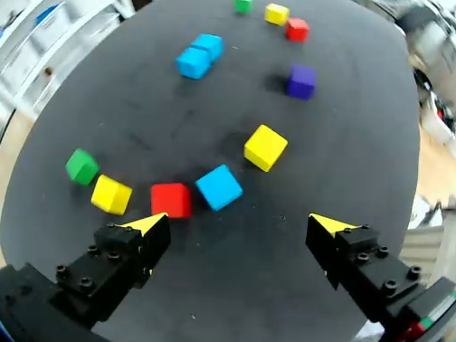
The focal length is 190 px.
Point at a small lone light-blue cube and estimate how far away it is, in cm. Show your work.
Pixel: (218, 185)
Opposite edges: (209, 172), (230, 203)
Size in pixels = √((230 - 209)² + (203 - 172)²) = 37 px
True size ≈ 3.3 cm
Depth = focal length · true size / size in pixels = 190 · 3.3 / 37 = 16.9 cm
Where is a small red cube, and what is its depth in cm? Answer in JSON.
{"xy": [171, 199], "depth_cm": 15.9}
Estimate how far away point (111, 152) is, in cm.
20.7
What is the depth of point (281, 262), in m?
0.160
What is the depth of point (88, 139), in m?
0.215
